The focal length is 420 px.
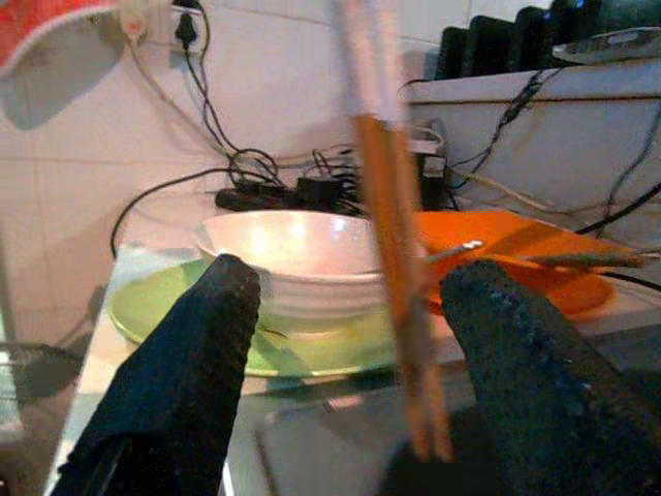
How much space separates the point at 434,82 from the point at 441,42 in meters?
0.108

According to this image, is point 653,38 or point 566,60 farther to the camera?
point 566,60

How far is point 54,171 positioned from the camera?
0.691 metres

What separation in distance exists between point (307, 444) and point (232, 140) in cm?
66.1

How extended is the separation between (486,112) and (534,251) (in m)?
0.312

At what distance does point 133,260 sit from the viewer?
426 mm

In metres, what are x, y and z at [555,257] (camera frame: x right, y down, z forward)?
(0.150, 0.010, 0.274)

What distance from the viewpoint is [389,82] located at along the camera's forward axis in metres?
0.104

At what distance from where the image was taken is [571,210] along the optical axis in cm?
49.4

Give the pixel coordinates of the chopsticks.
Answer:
[398, 259]

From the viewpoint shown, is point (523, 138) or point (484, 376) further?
point (523, 138)

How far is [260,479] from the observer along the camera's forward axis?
17.1 cm

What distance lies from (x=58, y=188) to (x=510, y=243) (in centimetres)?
70.6

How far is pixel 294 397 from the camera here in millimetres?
222

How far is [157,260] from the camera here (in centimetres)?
42.6

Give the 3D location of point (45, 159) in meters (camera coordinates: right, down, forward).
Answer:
(-0.464, -0.137, 0.683)

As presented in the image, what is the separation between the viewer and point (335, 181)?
58.7 cm

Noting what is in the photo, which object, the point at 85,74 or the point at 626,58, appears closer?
the point at 626,58
